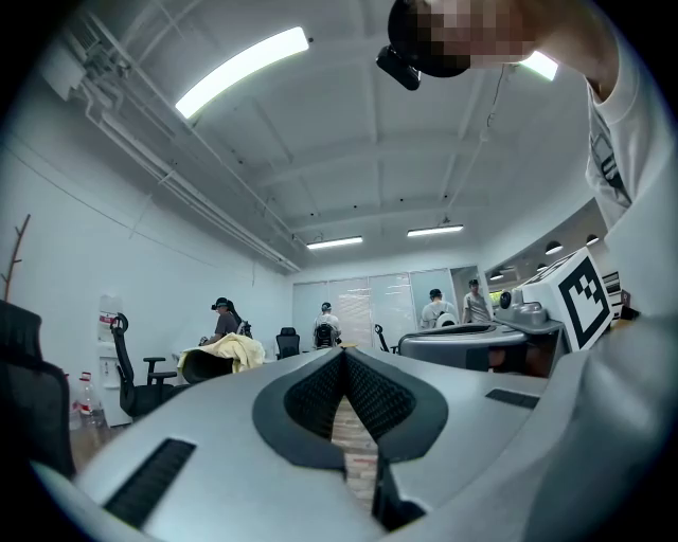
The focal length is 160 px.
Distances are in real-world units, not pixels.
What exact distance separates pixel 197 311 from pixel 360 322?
10.844 feet

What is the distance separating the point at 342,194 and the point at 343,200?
0.19 metres

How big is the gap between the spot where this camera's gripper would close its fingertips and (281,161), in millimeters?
3022

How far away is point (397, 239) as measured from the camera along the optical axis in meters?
4.17

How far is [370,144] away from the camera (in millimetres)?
2091

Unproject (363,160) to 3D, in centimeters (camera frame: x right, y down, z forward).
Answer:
(37.3, -171.4, 220.6)

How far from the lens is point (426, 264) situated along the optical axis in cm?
381.2

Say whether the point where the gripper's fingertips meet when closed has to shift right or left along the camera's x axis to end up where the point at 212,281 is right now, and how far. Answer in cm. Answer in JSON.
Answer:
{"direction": "left", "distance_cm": 210.5}

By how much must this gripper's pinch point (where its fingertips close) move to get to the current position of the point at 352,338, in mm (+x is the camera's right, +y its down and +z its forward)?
(289, 1619, 3598)

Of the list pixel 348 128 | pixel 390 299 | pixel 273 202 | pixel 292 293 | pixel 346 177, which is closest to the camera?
pixel 348 128

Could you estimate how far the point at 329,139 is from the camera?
2.00 m

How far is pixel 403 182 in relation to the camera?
2.80 m

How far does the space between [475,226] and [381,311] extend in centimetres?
364.0

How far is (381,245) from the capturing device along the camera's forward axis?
13.879 ft

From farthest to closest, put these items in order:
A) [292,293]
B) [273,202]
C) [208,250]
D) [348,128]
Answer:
1. [292,293]
2. [273,202]
3. [208,250]
4. [348,128]

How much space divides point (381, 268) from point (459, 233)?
2.44m

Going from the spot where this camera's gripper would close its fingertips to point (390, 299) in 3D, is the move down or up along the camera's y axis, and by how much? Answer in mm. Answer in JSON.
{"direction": "down", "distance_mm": 671}

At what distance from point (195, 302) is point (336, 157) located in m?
3.06

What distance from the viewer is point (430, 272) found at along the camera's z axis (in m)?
3.73

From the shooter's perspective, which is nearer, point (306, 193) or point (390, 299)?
point (306, 193)

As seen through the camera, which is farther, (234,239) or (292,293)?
(292,293)

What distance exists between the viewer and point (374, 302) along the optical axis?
12.656ft

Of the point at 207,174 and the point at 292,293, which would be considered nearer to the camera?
the point at 207,174

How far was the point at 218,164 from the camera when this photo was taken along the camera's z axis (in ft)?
6.26

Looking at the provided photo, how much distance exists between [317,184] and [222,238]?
2026 mm

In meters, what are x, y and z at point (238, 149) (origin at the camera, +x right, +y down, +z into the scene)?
(-1.589, -1.891, 1.917)

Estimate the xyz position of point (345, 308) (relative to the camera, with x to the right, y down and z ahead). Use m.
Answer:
(0.148, 0.981, 3.948)
